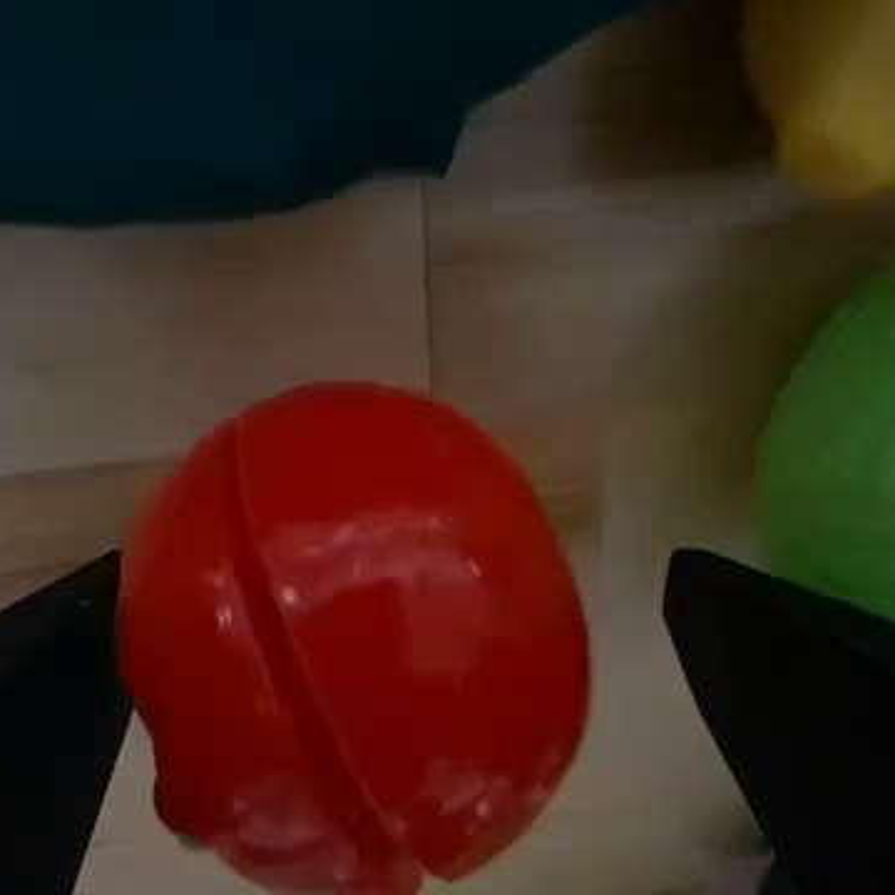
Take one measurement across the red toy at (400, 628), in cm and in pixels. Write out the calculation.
Real size: about 4.4 cm
Edge pixels: (132, 696), (573, 585)
Size in pixels = sqrt((573 - 132)^2 + (696 - 585)^2) = 455 px
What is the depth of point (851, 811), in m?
0.07
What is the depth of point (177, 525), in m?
0.08
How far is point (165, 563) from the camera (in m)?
0.07
